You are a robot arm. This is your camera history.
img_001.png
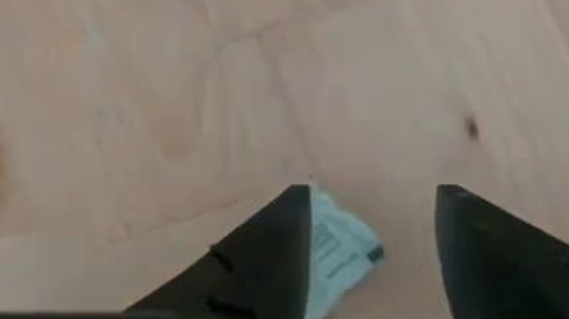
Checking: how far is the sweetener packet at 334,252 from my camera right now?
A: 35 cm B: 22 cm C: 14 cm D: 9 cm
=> C
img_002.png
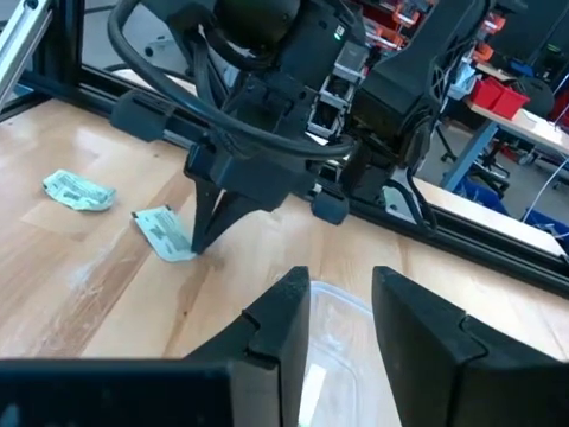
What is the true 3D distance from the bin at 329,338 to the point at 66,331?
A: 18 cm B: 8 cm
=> A
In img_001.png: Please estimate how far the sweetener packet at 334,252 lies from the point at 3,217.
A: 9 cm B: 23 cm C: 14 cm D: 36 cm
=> A
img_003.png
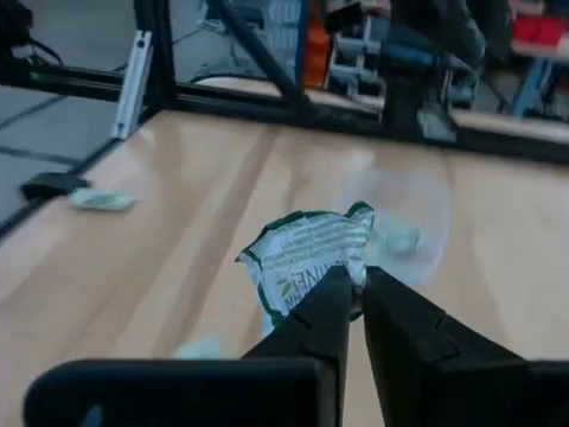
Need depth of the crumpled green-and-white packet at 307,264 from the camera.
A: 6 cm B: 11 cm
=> B
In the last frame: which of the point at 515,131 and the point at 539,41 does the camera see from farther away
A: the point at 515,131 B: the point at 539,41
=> B
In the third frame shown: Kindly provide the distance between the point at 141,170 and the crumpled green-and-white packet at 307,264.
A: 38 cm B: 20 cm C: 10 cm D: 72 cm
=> A
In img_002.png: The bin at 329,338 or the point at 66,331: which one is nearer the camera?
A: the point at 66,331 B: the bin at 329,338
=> A
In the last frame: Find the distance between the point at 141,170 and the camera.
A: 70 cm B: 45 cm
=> B
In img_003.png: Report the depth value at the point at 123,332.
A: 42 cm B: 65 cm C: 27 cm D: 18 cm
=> C
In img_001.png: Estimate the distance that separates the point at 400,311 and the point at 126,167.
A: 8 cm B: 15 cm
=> A
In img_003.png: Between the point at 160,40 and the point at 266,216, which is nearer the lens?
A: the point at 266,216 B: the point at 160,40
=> A
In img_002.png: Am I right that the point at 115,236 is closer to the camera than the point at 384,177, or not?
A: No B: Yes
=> B
